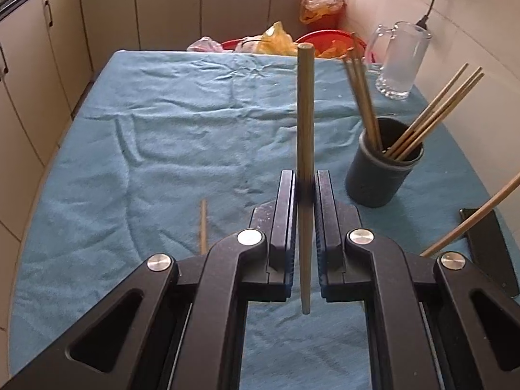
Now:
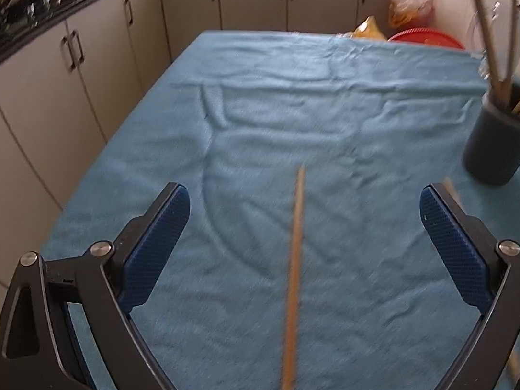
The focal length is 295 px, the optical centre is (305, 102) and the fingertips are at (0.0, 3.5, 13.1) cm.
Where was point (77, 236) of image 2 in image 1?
[40, 276]
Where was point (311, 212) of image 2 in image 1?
[213, 240]
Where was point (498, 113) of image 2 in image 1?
[371, 156]
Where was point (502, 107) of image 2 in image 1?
[374, 152]
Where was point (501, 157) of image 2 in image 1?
[376, 187]
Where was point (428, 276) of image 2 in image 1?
[310, 288]
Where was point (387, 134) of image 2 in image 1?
[278, 162]
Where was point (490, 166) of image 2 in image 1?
[368, 193]
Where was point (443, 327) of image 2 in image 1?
[325, 328]
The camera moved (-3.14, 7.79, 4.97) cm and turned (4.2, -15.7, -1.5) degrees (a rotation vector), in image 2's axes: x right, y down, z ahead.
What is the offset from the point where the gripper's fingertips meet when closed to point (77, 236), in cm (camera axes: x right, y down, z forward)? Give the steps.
Match in image 1: (40, 276)
Lens distortion: too large to triangulate
Depth ≈ 19.8 cm
Right of the camera ≈ -22.1 cm
Down from the camera ≈ 13.0 cm
From the fingertips = (right, down, depth) − fingertips = (-22.1, 13.0, 19.8) − (0.0, 3.5, 13.1) = (-22.1, 9.5, 6.7) cm
If I closed now, would that point be between the fingertips? no
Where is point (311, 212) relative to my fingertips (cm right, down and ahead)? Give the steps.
Match in image 1: (213, 240)
Lens distortion: too large to triangulate
Depth ≈ 25.9 cm
Right of the camera ≈ 0.5 cm
Down from the camera ≈ 10.2 cm
From the fingertips = (right, down, depth) − fingertips = (0.5, 10.2, 25.9) − (0.0, 3.5, 13.1) = (0.5, 6.7, 12.8) cm
If I closed now, would that point be between the fingertips? no
